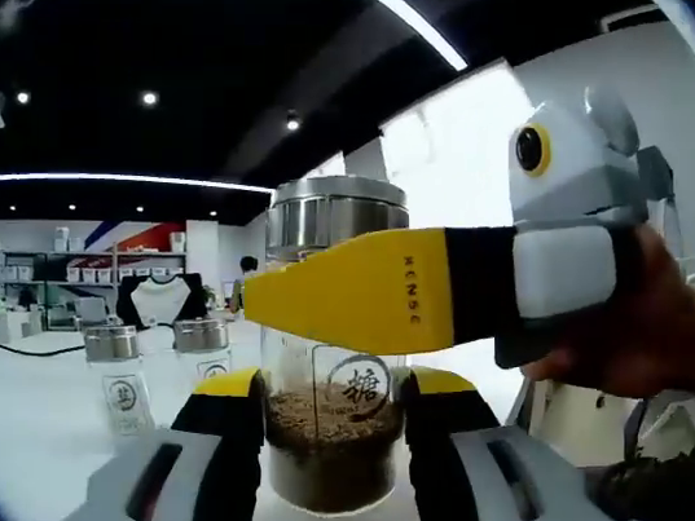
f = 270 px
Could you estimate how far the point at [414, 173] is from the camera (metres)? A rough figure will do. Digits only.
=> 2.65
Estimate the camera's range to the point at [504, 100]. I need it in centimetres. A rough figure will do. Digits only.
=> 185
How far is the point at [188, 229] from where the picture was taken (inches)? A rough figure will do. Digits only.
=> 182
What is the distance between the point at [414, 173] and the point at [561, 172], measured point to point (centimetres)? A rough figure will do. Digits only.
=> 277
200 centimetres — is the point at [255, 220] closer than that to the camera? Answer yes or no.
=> No.
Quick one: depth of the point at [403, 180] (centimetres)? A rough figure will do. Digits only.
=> 276
